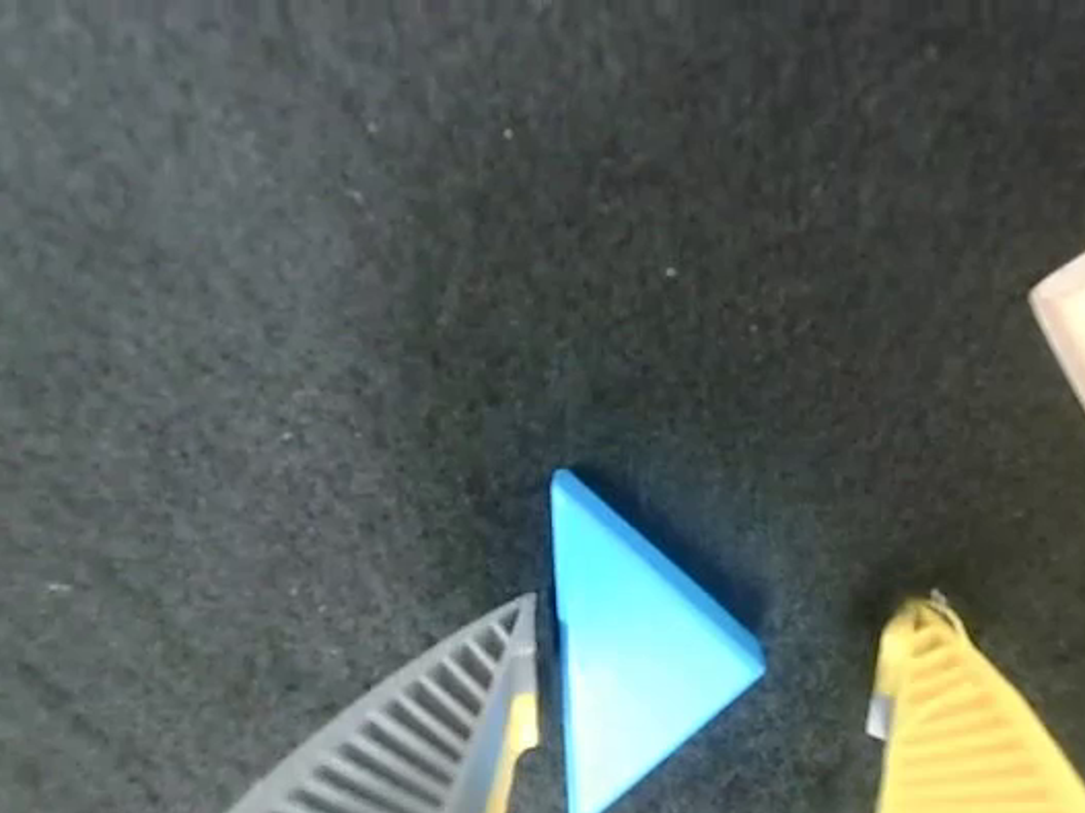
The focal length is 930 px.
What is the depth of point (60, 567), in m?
0.121
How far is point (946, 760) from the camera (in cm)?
9.4
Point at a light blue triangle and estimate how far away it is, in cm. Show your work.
Position in the image: (628, 649)
Edge pixels: (559, 651), (756, 639)
Apparent size = √((756 − 559)² + (651 − 639)²) = 197 px
Actual size ≈ 2.4 cm
Depth = focal length × actual size / apparent size = 930 × 2.4 / 197 = 11.3 cm
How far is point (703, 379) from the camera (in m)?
0.107
